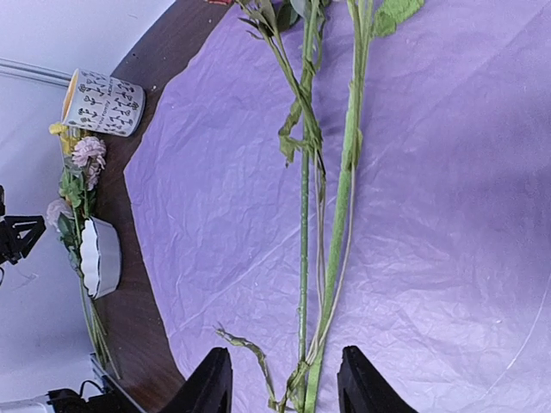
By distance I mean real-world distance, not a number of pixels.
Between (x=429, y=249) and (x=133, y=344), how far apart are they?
0.443 meters

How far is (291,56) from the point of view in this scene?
0.221m

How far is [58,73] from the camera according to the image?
567 mm

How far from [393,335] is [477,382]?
0.203ft

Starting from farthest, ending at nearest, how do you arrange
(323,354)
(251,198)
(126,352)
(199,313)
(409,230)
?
(126,352) → (199,313) → (251,198) → (323,354) → (409,230)

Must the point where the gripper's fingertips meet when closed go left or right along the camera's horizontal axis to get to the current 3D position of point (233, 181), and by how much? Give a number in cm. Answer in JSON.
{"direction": "left", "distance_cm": 4.2}

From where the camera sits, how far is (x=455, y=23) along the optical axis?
139mm

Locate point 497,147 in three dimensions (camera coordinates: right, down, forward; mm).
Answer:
(118, -31, 126)

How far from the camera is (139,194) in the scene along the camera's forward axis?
37.7cm

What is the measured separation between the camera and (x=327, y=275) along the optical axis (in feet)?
0.591

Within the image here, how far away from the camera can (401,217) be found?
161mm

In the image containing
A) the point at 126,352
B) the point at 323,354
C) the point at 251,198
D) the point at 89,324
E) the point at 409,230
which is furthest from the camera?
the point at 89,324

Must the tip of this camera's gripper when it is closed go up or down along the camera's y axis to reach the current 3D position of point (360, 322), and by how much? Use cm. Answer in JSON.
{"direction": "down", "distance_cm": 2.1}

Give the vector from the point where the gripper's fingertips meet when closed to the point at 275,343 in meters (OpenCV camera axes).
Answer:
(-0.005, 0.055, 0.120)

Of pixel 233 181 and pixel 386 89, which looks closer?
pixel 386 89

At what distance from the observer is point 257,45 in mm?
250

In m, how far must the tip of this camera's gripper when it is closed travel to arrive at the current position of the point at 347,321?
0.098

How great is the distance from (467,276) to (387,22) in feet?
0.559

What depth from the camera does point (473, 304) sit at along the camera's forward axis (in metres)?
0.129

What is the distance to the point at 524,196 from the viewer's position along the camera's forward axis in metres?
0.116

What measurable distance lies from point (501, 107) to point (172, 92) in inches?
13.63

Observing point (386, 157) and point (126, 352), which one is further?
point (126, 352)

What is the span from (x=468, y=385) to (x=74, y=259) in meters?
0.664

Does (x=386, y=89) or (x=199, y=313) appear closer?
(x=386, y=89)

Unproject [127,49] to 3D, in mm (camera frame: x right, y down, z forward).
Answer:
(-353, -361, 551)

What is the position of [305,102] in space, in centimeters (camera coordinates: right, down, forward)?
(1.7, -6.7, 18.4)

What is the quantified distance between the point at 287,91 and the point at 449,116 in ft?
0.414
